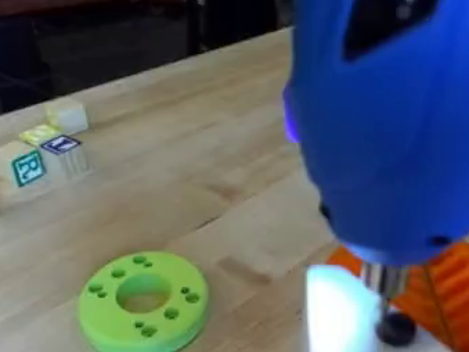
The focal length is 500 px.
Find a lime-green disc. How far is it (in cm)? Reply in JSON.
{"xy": [133, 336], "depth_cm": 33.3}
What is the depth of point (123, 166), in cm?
52.4
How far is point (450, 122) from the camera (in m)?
0.08
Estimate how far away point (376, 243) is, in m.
0.10
